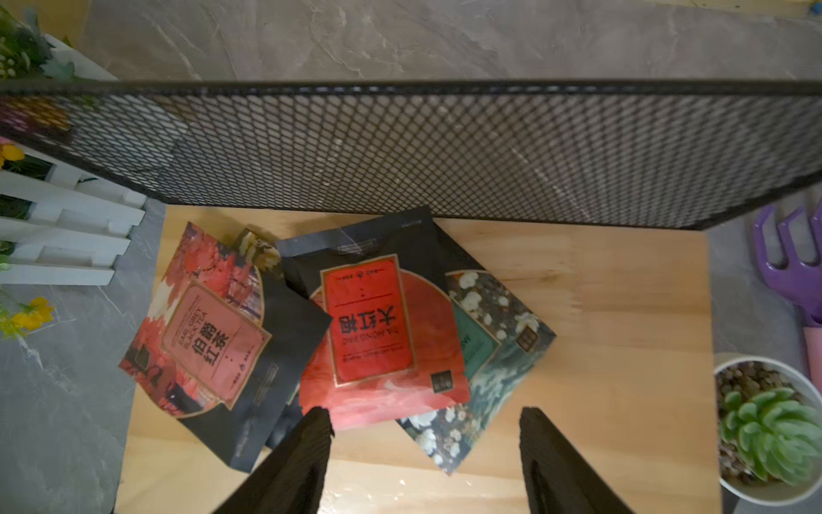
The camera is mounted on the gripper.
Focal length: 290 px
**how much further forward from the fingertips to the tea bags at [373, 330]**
0.045 m

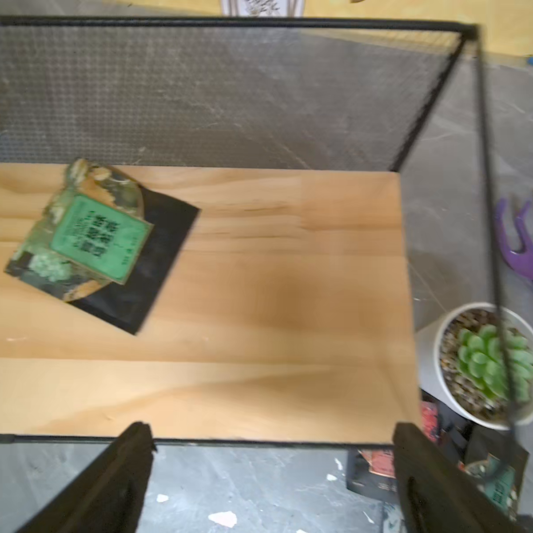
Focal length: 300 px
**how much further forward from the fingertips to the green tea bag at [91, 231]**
0.104 m

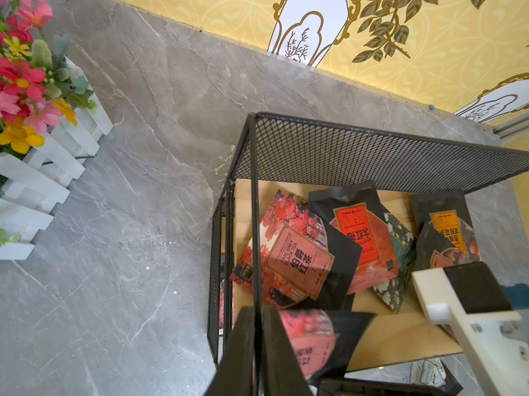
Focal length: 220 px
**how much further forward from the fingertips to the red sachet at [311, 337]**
0.039 m

